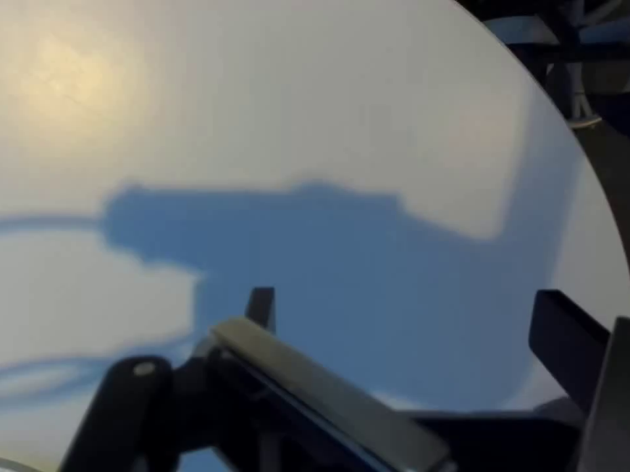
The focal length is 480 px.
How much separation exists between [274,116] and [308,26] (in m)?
0.06

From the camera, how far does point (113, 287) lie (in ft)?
0.99

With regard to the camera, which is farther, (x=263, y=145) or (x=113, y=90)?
(x=263, y=145)

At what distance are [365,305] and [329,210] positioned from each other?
7.8 cm

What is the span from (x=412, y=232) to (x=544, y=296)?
0.677 feet

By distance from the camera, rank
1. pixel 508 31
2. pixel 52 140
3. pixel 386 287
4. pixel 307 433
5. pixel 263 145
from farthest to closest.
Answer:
pixel 508 31 > pixel 386 287 > pixel 263 145 > pixel 52 140 > pixel 307 433

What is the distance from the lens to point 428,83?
34.2 cm

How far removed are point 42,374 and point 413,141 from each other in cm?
28.9

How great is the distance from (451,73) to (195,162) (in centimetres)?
19.2

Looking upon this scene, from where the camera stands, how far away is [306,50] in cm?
31.1

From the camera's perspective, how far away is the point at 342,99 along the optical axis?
1.065ft

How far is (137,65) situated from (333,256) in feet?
0.57

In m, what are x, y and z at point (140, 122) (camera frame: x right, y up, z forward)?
(-0.104, 0.068, 0.288)

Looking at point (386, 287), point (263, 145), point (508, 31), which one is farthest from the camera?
point (508, 31)

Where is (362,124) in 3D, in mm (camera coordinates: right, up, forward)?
(33, 77, 332)

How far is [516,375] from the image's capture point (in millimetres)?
416

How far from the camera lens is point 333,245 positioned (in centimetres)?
34.2

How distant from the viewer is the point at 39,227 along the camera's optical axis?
0.28m

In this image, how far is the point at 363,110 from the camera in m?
0.33

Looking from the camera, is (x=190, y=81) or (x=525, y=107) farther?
(x=525, y=107)

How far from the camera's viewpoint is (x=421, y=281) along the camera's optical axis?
36.9 cm

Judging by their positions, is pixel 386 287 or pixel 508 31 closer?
pixel 386 287

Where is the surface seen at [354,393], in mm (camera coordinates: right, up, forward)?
(7, -29, 90)
